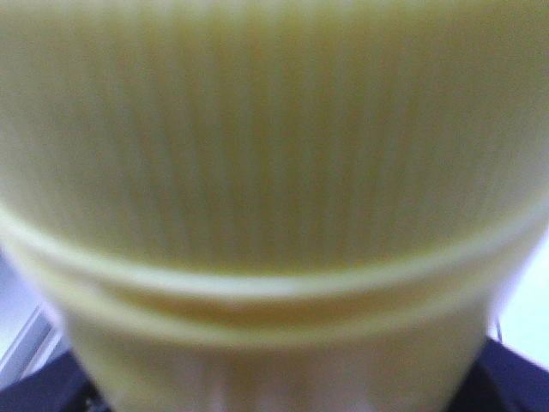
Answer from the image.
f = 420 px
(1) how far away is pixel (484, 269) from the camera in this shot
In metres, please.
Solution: About 0.125 m.
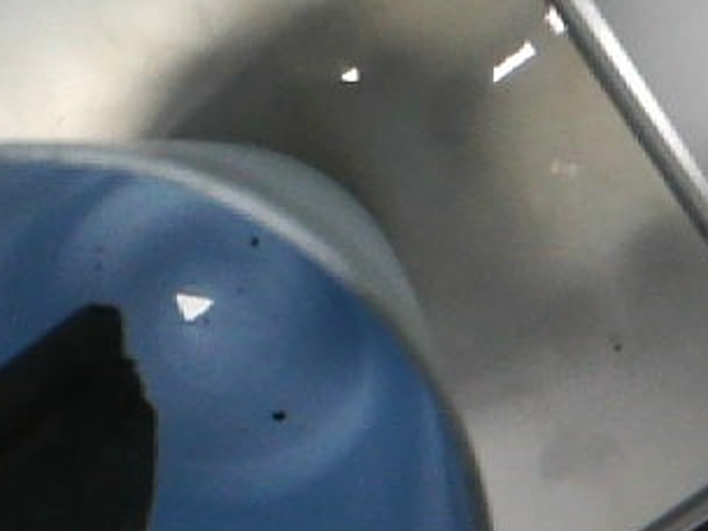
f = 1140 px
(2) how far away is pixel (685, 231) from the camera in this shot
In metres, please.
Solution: About 0.175 m.
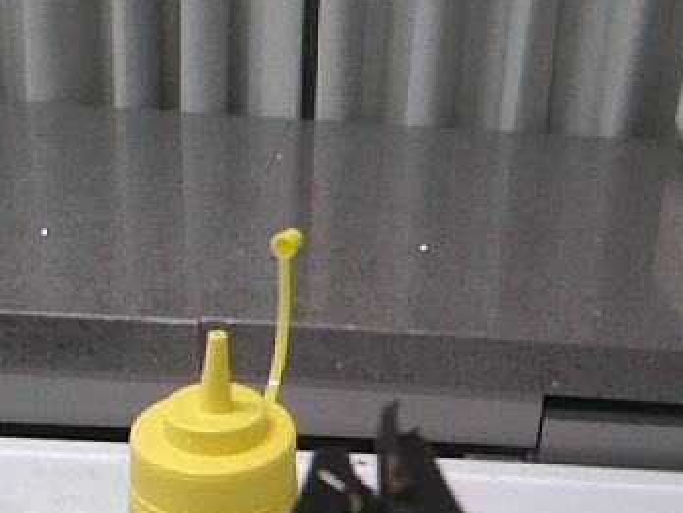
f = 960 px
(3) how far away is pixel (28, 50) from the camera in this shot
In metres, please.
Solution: About 1.156 m.
